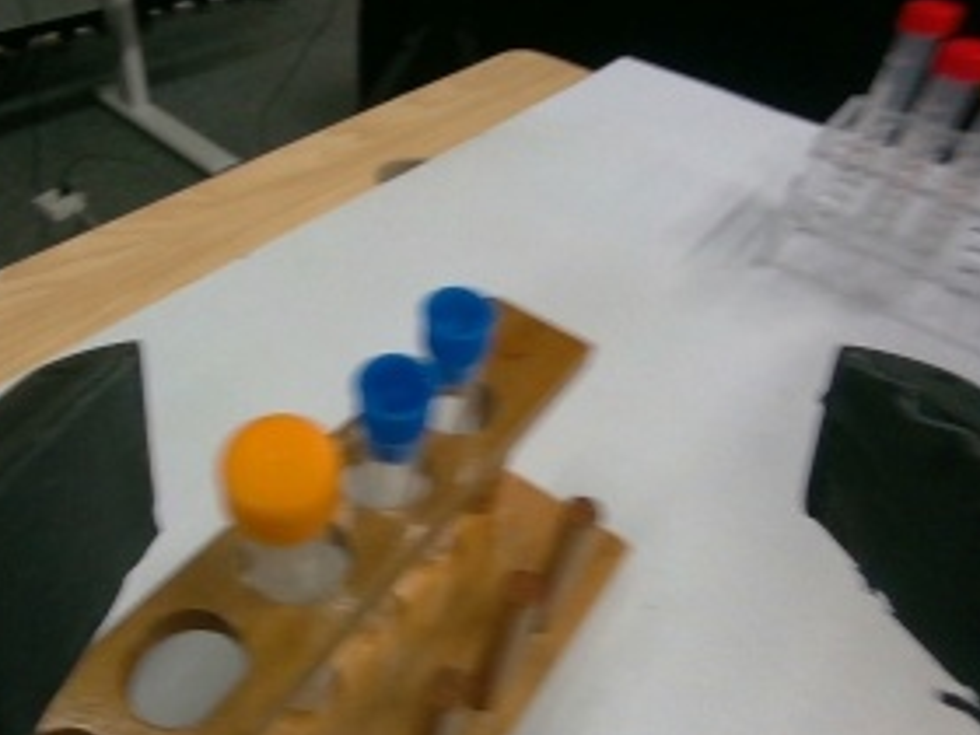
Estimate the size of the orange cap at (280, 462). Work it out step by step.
Real size ≈ 2.2 cm
Opposite edges: (280, 414), (280, 544)
Apparent size = 544 − 414 = 130 px
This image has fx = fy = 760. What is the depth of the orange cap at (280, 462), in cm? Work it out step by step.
Distance from the camera = focal length × real size / apparent size = 760 × 2.2 / 130 = 12.9 cm
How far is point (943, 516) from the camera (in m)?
0.068
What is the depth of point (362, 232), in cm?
40.2
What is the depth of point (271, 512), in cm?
12.4
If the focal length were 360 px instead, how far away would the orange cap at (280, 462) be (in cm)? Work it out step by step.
Distance from the camera = focal length × real size / apparent size = 360 × 2.2 / 130 = 6.1 cm
